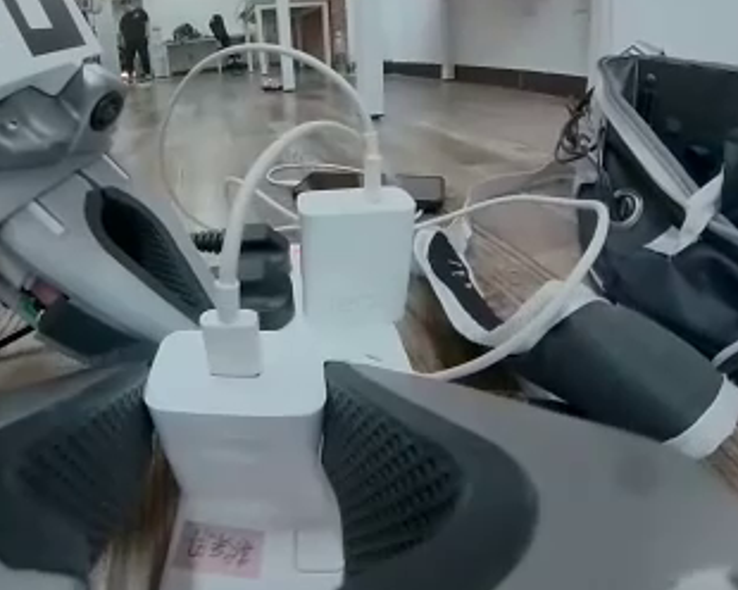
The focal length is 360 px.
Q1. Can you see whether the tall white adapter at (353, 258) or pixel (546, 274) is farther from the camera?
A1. pixel (546, 274)

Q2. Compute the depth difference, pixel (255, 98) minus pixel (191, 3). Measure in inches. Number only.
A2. -92.3

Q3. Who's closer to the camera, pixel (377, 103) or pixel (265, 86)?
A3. pixel (377, 103)

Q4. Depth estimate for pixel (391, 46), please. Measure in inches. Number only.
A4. 85.8

